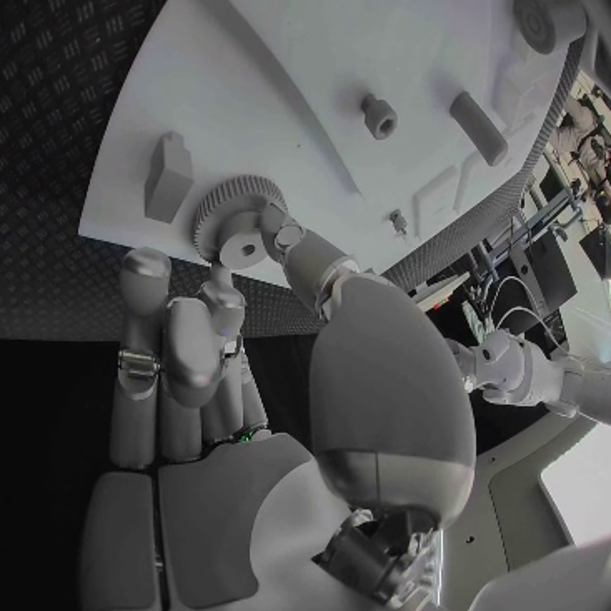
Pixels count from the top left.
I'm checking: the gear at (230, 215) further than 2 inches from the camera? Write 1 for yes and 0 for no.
1

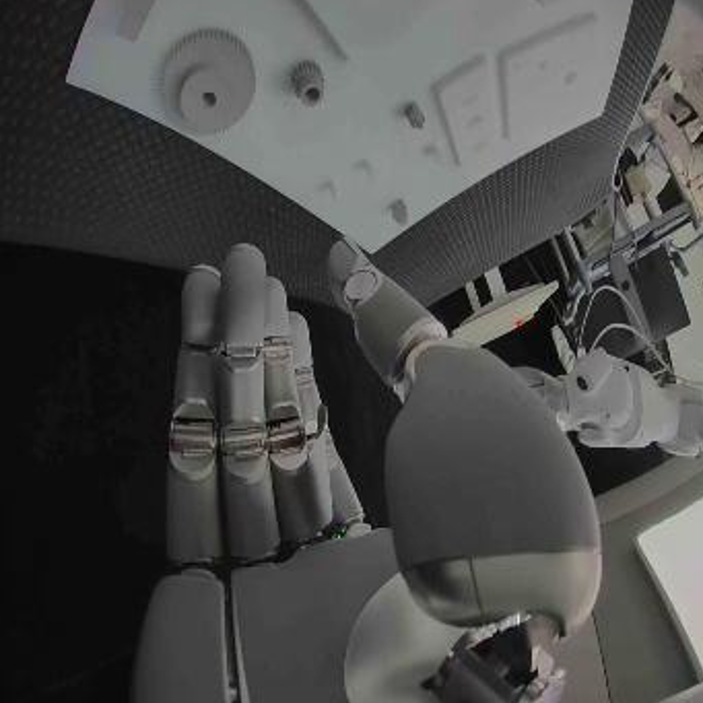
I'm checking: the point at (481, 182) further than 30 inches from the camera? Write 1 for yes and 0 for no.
0

